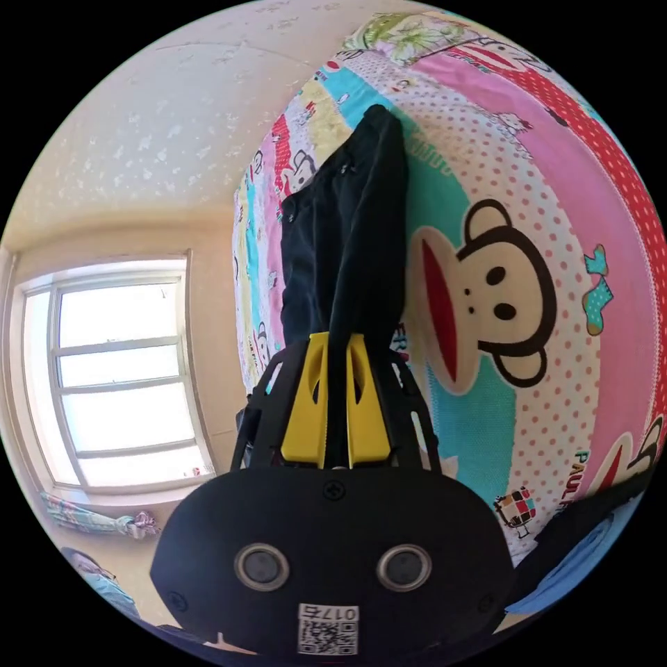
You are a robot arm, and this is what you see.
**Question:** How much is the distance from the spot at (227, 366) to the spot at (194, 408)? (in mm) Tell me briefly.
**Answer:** A string stretched from the spot at (227, 366) to the spot at (194, 408) would measure 359 millimeters.

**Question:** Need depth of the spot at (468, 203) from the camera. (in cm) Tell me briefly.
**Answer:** In camera coordinates, the spot at (468, 203) has a depth of 14.0 centimeters.

